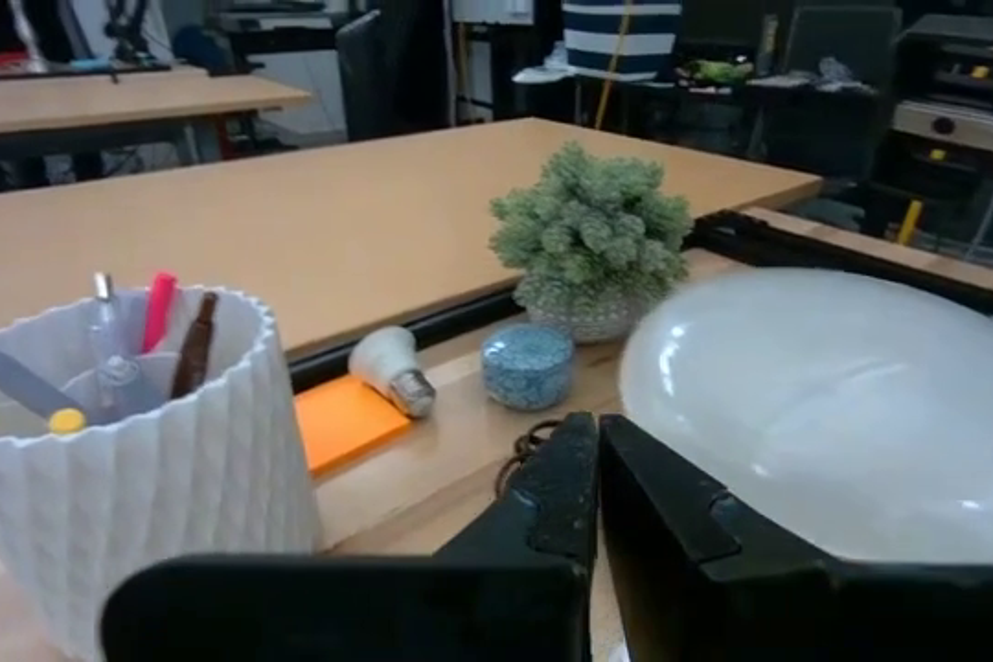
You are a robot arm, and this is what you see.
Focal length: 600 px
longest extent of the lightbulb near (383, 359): 6.1 cm
